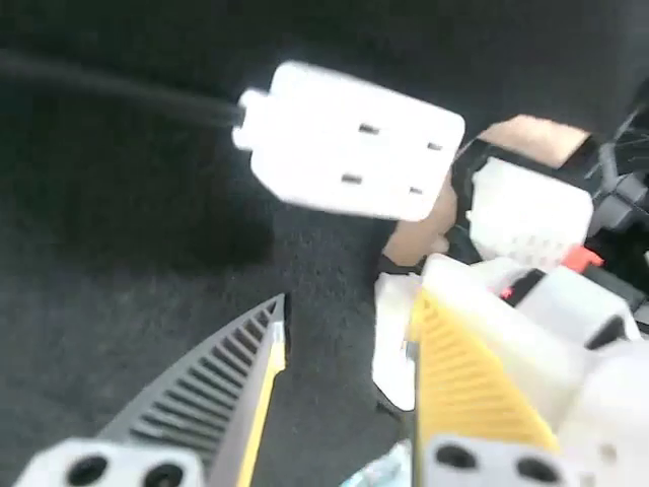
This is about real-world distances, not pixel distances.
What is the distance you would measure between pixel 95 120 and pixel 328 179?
0.059 meters

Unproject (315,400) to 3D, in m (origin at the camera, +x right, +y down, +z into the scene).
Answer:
(0.001, 0.062, 0.177)

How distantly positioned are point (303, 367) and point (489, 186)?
0.301 feet

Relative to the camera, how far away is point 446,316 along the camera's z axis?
4.73 inches

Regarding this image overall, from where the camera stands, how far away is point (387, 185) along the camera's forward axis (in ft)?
0.456

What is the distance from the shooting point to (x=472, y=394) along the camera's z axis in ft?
0.299

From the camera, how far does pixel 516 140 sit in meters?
0.164

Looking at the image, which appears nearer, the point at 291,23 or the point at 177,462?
the point at 177,462

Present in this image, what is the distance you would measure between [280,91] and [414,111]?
4.2cm

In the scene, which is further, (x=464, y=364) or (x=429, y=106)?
(x=429, y=106)

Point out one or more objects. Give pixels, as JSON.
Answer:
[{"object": "thick black cord", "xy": [152, 95]}]

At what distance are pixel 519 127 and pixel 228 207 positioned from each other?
10.7 cm

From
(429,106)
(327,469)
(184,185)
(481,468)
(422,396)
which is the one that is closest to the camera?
(481,468)

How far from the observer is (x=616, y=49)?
0.548ft

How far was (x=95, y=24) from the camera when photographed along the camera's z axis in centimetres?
9.0

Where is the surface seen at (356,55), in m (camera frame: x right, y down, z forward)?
(0.011, -0.048, 0.120)

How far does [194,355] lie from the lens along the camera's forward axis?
0.334ft

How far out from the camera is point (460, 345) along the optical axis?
4.24 inches
